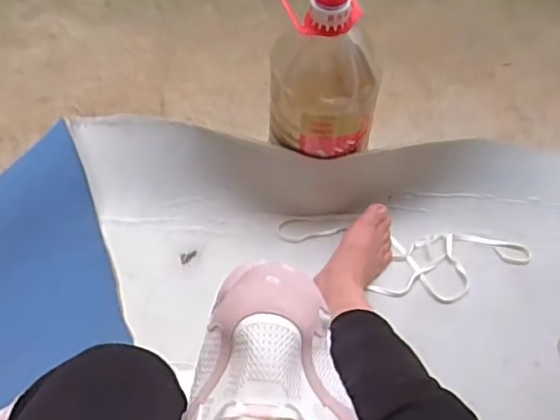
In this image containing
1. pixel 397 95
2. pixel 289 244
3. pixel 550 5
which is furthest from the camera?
pixel 550 5

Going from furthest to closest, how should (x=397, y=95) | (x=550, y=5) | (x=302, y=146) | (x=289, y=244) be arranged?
(x=550, y=5), (x=397, y=95), (x=289, y=244), (x=302, y=146)

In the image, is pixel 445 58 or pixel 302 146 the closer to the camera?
pixel 302 146

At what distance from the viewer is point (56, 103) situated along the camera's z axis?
1053 millimetres

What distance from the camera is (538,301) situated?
2.824ft

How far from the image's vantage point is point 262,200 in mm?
921

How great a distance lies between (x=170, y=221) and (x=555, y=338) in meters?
0.58

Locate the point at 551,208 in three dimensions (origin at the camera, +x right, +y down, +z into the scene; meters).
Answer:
(0.420, -0.003, 0.918)

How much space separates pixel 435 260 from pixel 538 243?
16.6 centimetres

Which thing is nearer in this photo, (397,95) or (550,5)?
(397,95)

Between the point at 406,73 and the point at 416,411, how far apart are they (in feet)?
2.59

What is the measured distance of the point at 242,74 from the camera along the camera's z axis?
109.2cm

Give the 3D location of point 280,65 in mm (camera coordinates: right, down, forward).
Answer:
(1, -186, 784)

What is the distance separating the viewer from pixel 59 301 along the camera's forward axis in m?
0.84

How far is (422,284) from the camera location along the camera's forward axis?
866 mm

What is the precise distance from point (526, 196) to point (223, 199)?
467mm

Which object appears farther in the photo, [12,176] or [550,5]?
[550,5]

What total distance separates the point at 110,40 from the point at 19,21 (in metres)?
0.19

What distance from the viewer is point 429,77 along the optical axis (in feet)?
3.67

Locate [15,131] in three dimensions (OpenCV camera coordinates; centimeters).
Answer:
(-43.1, -12.8, 101.8)

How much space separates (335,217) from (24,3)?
78.0 cm

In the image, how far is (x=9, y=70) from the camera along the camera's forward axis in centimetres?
108.8

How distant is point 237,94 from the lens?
1.06 metres
